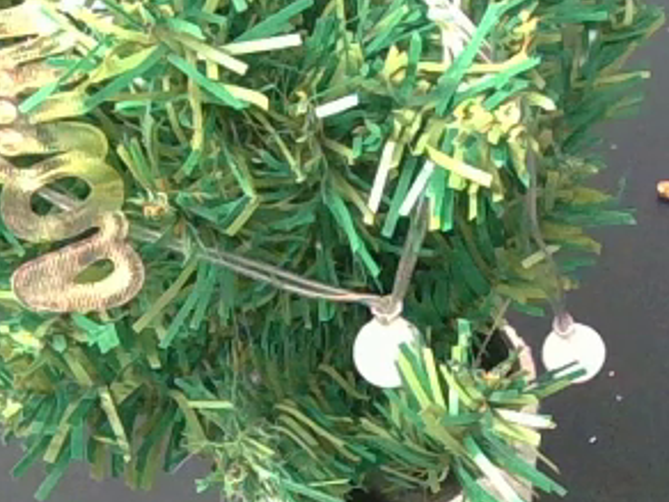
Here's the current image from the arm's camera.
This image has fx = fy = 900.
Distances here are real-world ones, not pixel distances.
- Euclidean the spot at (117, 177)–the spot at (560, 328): 113 mm
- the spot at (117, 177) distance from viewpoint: 157 mm
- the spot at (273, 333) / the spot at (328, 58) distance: 57 mm
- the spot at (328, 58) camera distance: 153 mm
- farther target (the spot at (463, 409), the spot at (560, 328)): the spot at (560, 328)
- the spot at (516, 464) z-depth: 173 mm
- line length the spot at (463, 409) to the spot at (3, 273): 97 mm
